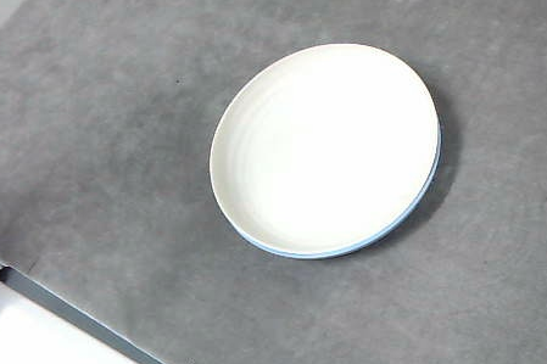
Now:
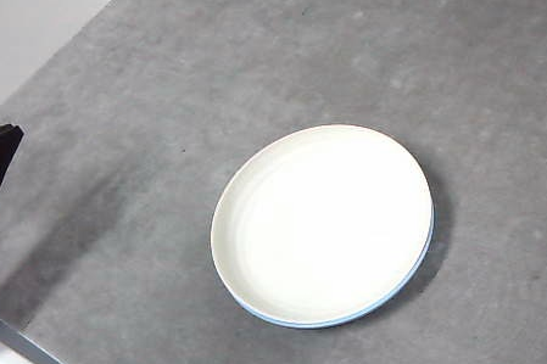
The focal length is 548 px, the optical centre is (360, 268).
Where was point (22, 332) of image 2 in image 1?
[28, 275]
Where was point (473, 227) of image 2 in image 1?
[482, 148]
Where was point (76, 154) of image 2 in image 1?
[67, 90]
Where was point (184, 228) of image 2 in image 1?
[183, 162]
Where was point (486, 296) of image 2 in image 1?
[497, 219]
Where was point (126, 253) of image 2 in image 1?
[125, 191]
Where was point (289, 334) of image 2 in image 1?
[295, 265]
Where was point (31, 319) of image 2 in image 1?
[35, 261]
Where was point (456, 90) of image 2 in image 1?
[462, 2]
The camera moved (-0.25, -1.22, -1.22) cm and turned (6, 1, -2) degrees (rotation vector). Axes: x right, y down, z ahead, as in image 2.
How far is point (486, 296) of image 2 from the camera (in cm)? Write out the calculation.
Same point in image 1: (497, 219)
Lens distortion: small
With the camera's turn undone = (497, 219) rotated by (-6, -1, 2) degrees = (487, 281)
Shift in y = 281 - 296 = -15 px
Pixels from centre = 281 - 268 = 13 px
Depth = (focal length * move down - pixels from centre * move ahead) / shift = (548 * (-1.22) - 13 * (-1.22)) / (-15) = (-668.56 - (-15.86)) / (-15) = -652.7 / (-15) = 43.5 cm
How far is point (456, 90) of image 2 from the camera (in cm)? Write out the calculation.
Same point in image 1: (462, 2)
Lens distortion: small
With the camera's turn undone = (462, 2) rotated by (-6, -1, 2) degrees = (456, 74)
Shift in y = 74 - 90 = -16 px
Pixels from centre = 74 - 268 = -194 px
Depth = (focal length * move down - pixels from centre * move ahead) / shift = (548 * (-1.22) - (-194) * (-1.22)) / (-16) = (-668.56 - 236.68) / (-16) = -905.24 / (-16) = 56.6 cm
